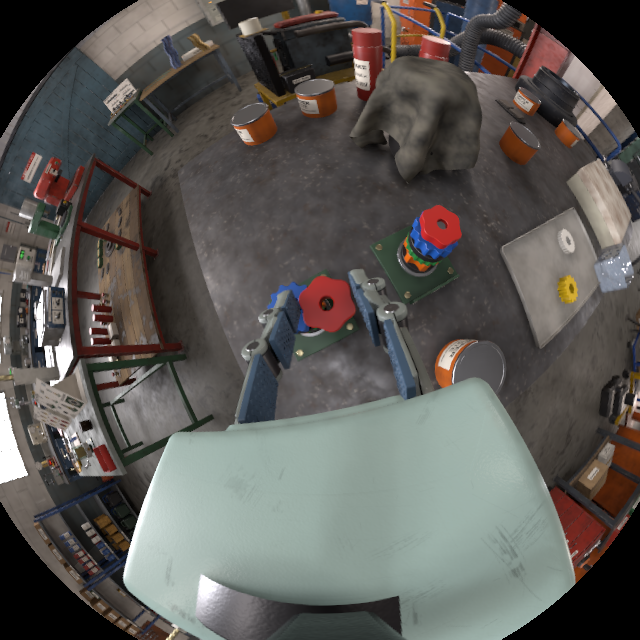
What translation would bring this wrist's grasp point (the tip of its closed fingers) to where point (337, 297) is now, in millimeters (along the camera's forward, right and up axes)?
(16, 12, 6)

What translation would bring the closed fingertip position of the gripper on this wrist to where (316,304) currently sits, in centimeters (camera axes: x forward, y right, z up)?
(1.9, -0.6, 0.1)

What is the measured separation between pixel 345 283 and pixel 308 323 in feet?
0.153

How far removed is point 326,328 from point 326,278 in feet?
0.141

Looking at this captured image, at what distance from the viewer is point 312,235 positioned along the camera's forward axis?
0.361 m

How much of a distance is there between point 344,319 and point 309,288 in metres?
0.041

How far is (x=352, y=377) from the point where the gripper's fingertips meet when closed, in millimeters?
204

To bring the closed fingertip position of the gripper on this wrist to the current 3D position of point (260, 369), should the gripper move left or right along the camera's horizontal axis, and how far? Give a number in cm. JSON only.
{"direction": "left", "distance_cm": 3.3}

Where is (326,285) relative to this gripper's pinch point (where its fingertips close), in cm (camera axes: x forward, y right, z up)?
(1.9, 0.2, 1.7)

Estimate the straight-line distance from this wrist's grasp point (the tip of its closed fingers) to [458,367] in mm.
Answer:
202

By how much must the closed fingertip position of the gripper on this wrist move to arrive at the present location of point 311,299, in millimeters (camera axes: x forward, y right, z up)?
(20, -10, 5)

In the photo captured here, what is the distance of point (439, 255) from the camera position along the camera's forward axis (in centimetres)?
22.0

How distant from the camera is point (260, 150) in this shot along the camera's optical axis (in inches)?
15.52

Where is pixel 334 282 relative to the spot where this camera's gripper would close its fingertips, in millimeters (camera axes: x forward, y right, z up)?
(18, 9, 19)

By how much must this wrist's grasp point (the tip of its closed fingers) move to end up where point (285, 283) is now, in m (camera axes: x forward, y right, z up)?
(0.195, -0.061, 0.049)

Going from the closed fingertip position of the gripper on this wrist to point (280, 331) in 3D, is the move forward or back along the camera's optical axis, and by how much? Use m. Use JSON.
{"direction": "back", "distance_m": 0.036}

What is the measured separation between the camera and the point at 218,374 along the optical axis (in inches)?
54.52

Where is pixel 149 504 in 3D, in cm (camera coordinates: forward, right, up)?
(3.1, -4.5, -4.8)

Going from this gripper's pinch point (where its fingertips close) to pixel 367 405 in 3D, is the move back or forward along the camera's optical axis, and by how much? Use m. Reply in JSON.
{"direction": "back", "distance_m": 0.117}

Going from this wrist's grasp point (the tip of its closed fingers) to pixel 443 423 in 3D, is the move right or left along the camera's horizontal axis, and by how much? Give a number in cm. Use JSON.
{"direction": "right", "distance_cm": 2.1}
